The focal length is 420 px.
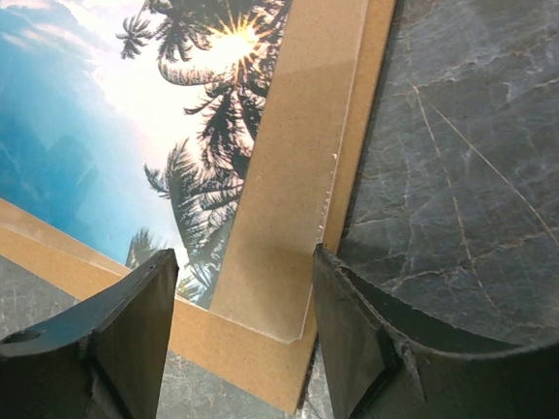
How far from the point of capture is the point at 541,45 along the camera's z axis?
0.131m

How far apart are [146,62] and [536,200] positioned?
174mm

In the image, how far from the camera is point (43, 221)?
235mm

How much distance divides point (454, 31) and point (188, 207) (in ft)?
0.400

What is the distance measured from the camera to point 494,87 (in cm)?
13.6

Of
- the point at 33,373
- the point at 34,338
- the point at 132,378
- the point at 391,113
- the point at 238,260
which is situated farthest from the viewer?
the point at 238,260

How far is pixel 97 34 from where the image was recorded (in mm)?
220

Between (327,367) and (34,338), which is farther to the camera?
(327,367)

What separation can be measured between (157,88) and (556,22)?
0.513ft

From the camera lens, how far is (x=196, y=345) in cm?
18.0

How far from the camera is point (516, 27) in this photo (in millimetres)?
134

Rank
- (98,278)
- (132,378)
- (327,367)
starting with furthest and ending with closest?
(98,278) > (327,367) > (132,378)

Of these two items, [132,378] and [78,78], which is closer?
[132,378]

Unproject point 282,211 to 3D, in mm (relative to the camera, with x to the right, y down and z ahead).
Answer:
(1, 1, 164)

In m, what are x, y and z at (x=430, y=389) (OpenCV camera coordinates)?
(0.020, 0.023, 0.056)

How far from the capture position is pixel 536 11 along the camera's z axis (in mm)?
132

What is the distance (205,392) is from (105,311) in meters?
0.112

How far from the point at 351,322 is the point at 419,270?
5.6cm

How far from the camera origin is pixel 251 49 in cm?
17.4

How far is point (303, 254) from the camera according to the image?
0.159 m

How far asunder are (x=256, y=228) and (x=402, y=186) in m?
0.058

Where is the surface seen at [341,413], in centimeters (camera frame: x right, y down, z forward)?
(1.5, 5.2, 10.7)

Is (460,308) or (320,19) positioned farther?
(320,19)
